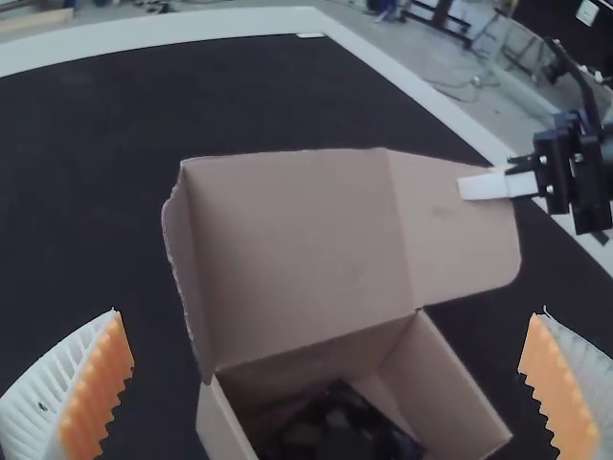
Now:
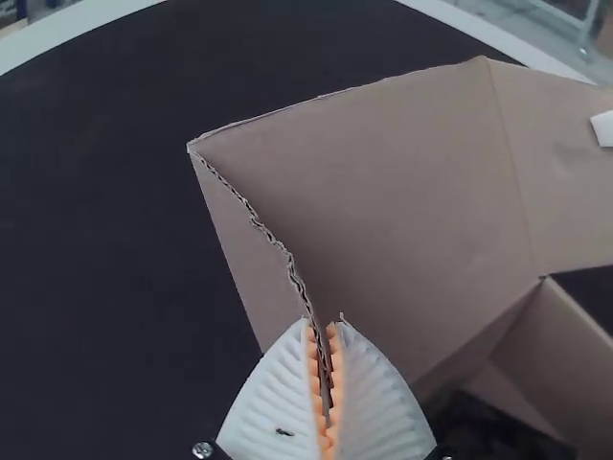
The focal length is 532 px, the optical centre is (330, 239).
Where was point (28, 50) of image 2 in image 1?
[77, 49]
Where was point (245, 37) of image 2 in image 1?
[258, 91]
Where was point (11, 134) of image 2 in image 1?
[53, 118]
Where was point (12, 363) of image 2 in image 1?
[21, 287]
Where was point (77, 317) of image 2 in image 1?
[78, 268]
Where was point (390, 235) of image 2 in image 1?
[300, 245]
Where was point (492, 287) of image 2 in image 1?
[369, 303]
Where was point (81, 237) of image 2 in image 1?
[95, 213]
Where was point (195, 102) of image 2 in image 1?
[205, 135]
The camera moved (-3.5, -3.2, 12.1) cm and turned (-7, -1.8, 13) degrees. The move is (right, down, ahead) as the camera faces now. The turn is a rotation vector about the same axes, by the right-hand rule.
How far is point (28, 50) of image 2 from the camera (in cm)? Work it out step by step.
In image 1: (77, 49)
Lens distortion: too large to triangulate
Depth by eye ≈ 60.2 cm
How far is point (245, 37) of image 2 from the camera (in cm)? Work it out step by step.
In image 1: (258, 91)
Lens distortion: too large to triangulate
Depth by eye ≈ 63.4 cm
